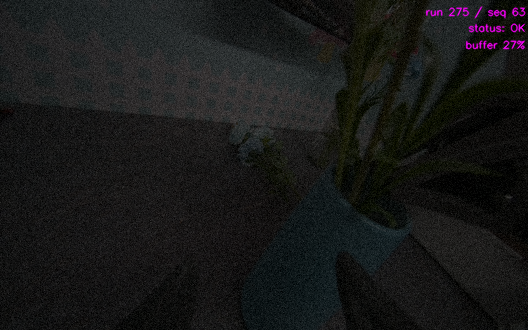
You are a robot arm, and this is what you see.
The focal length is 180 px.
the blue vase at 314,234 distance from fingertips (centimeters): 6.1
